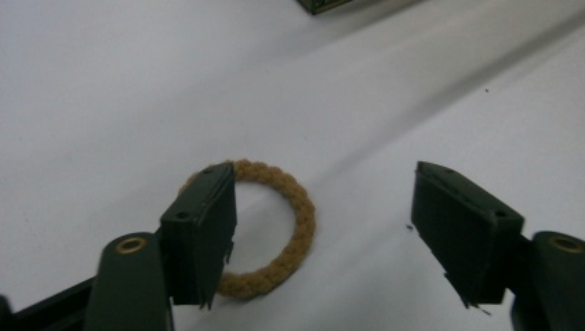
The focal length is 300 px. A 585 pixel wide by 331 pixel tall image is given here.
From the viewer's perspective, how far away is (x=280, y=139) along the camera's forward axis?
0.14 meters

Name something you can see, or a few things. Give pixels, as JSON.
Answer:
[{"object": "tan braided rope ring", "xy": [304, 221]}]

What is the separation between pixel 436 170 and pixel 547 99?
0.13 metres

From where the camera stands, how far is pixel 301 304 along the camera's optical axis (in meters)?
0.11

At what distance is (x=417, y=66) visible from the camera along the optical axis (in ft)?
0.56

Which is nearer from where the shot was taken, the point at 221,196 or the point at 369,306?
the point at 221,196

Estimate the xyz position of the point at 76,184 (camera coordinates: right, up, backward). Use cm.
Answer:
(-9.1, -0.8, -12.5)

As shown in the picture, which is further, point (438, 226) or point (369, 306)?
point (369, 306)

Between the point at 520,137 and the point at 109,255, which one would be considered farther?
the point at 520,137

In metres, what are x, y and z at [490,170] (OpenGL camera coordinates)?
(0.096, -0.003, -0.143)

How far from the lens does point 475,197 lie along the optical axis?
0.07m

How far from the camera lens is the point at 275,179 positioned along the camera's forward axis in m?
0.13

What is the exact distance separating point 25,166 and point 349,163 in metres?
0.14

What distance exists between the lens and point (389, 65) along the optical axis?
0.553 feet

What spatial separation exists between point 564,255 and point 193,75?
0.515 feet

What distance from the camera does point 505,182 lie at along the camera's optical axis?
0.14 meters

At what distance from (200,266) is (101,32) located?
161 mm

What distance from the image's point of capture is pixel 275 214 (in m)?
0.13
